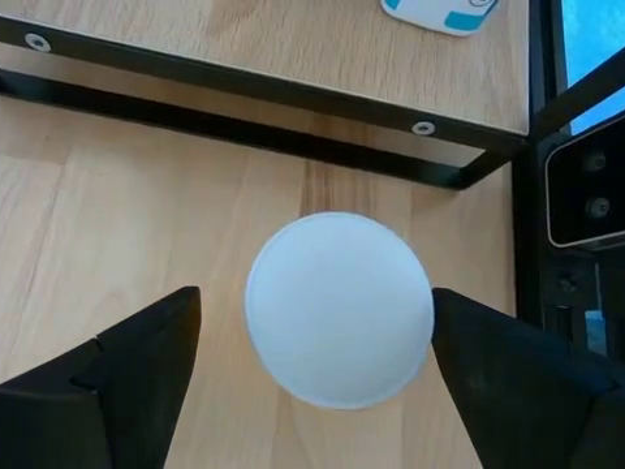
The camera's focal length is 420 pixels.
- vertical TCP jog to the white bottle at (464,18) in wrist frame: 8 centimeters up
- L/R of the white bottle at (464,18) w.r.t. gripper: right
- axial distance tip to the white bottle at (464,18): 6 centimeters
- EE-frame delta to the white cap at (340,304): 1 centimeter right, 1 centimeter up, 1 centimeter back
